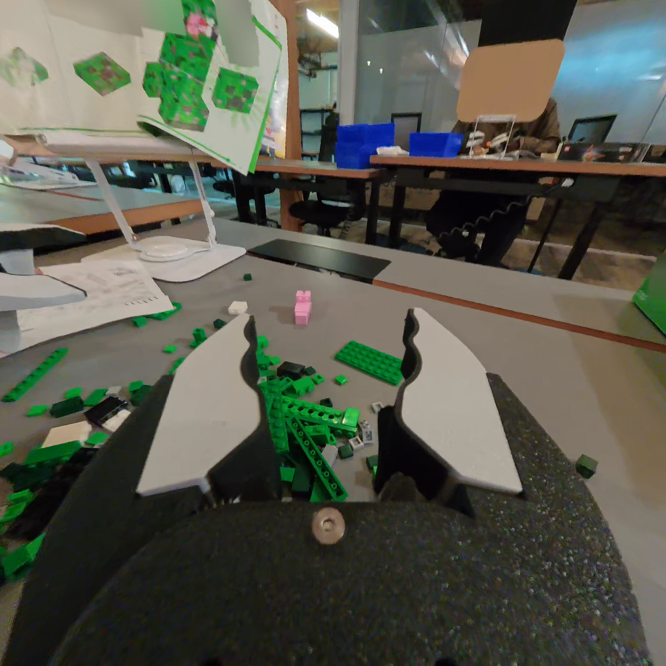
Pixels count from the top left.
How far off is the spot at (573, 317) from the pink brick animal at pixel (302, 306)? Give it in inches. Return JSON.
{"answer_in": 13.0}
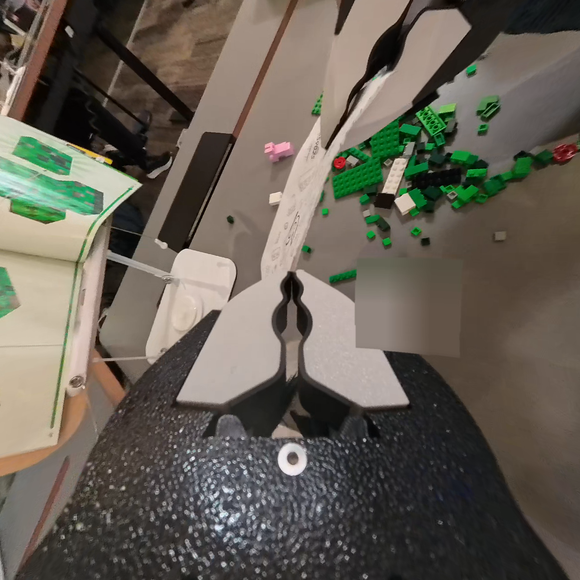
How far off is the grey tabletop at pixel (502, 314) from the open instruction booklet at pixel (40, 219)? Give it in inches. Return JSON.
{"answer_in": 17.8}
